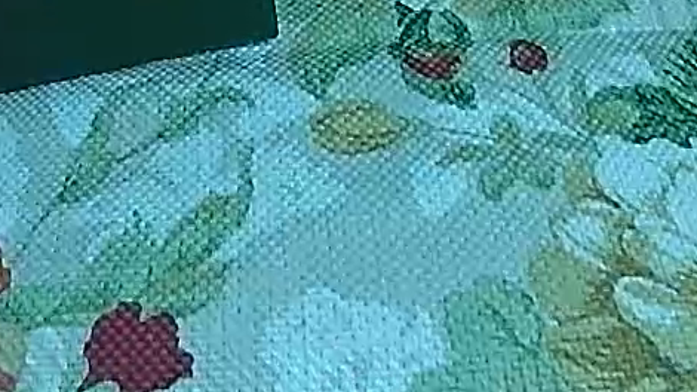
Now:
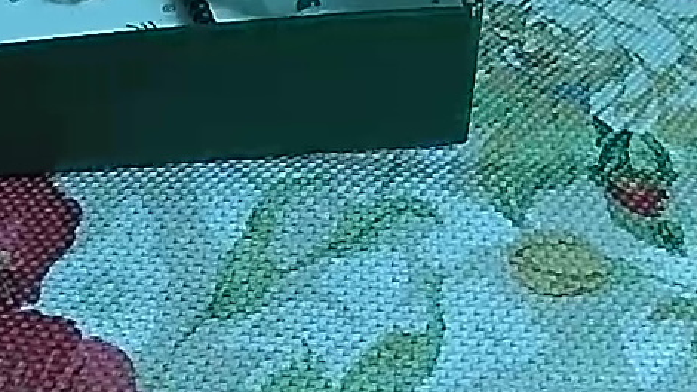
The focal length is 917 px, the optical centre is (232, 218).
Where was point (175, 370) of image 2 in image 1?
[33, 247]
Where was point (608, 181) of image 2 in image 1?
[406, 54]
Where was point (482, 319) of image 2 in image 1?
[286, 178]
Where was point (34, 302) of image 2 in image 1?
out of view
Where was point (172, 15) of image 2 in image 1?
out of view
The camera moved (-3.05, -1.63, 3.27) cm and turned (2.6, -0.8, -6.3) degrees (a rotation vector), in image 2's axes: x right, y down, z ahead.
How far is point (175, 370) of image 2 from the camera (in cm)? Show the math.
Same point in image 1: (33, 247)
Lens distortion: small
Without the rotation = (33, 247) rotated by (-2.6, 0.8, 6.3) degrees = (42, 267)
Disparity in x = 42 − 175 = -133 px
Pixels from centre = 42 − 232 = -190 px
Depth = (focal length × move right − pixels from centre × move ahead) / disparity = (917 × (-3.05) − (-190) × 3.27) / (-133) = (-2796.85 − (-621.3)) / (-133) = -2175.55 / (-133) = 16.4 cm
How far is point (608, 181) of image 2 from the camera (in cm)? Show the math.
Same point in image 1: (406, 54)
Lens distortion: too large to triangulate
Estimated depth ≈ 17.9 cm
